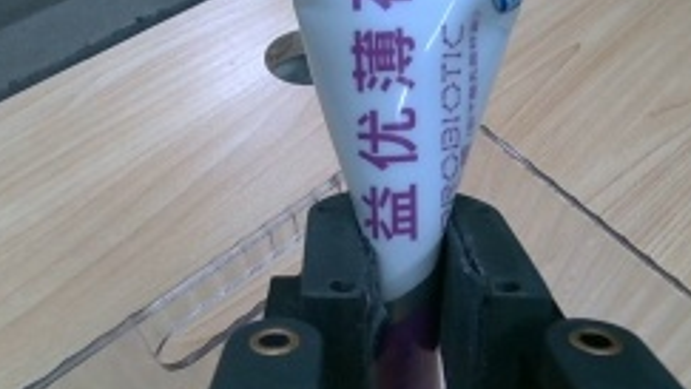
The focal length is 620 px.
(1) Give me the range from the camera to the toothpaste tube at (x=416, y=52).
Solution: The depth is 3.2 in.
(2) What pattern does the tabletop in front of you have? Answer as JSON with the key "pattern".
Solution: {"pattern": "wood grain"}
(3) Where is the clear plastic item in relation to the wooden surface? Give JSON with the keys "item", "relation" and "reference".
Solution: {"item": "clear plastic item", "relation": "on", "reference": "wooden surface"}
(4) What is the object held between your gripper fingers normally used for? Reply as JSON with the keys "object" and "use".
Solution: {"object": "toothpaste tube", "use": "holding and dispensing toothpaste for brushing teeth"}
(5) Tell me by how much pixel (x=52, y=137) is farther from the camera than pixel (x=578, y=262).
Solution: It's 1.9 in deeper.
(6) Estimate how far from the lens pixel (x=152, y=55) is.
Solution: Depth: 13.3 in.
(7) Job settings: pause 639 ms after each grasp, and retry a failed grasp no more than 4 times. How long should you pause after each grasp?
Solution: 639 ms
